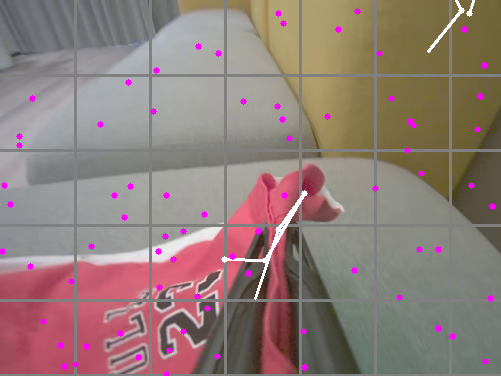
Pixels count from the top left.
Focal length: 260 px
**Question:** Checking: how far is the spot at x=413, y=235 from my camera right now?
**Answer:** 23.8cm

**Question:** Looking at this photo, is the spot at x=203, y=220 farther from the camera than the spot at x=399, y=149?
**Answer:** nope

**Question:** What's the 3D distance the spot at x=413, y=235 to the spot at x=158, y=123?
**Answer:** 46.6cm

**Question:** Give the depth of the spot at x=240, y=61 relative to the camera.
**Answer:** 85.9cm

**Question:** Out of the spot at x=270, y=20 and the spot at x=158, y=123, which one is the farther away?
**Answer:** the spot at x=270, y=20

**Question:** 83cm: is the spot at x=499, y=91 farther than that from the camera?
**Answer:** nope

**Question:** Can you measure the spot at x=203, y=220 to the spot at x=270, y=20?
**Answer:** 135.1cm

